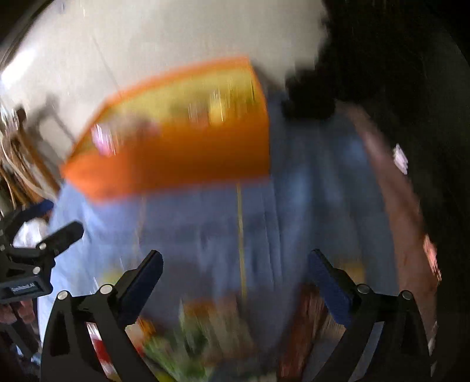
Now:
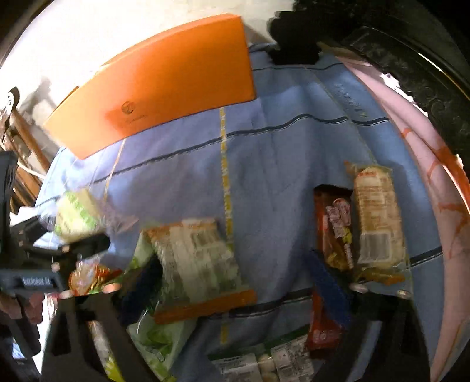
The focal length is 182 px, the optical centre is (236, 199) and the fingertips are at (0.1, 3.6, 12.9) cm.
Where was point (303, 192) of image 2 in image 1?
[297, 286]
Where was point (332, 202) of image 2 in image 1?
[315, 300]
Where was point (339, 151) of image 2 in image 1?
[331, 248]
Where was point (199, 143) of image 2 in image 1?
[220, 229]
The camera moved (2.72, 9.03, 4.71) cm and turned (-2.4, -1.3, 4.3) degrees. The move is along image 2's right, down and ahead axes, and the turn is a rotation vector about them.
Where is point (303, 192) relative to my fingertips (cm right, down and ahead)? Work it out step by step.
In image 1: (297, 286)
Lens distortion: too large to triangulate
Depth by eye ≈ 13.8 cm
Right of the camera ≈ 5.3 cm
Down from the camera ≈ -0.6 cm
From the fingertips = (right, down, depth) - fingertips = (5.3, -0.6, 13.8) - (0.1, 3.6, 12.9) = (5.2, -4.2, 0.9) cm
If I closed now, would that point be between the fingertips? no
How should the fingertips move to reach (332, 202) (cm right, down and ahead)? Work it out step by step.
In image 1: (315, 300)
Lens distortion: too large to triangulate
Depth by eye ≈ 11.4 cm
Right of the camera ≈ 6.7 cm
Down from the camera ≈ 0.2 cm
From the fingertips = (right, down, depth) - fingertips = (6.7, 0.2, 11.4) - (0.1, 3.6, 12.9) = (6.6, -3.4, -1.5) cm
If I closed now, would that point be between the fingertips? no
